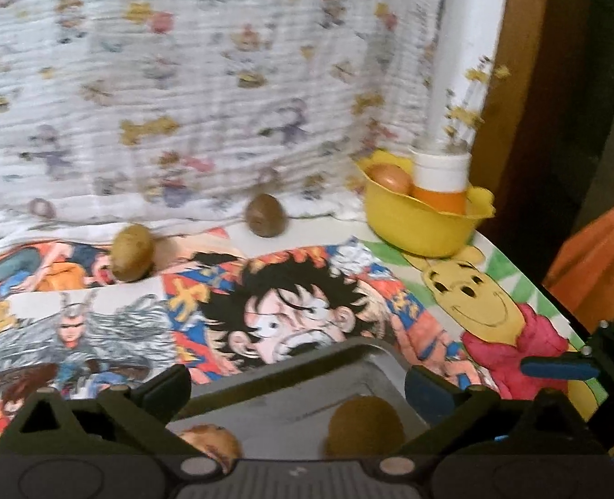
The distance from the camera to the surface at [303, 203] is 20.7 in.
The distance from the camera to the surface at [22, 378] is 8.2 in.
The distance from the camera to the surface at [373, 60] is 16.9 in.
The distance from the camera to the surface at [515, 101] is 17.4 in.
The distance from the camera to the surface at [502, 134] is 19.0 in.
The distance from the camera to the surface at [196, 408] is 9.4 in.
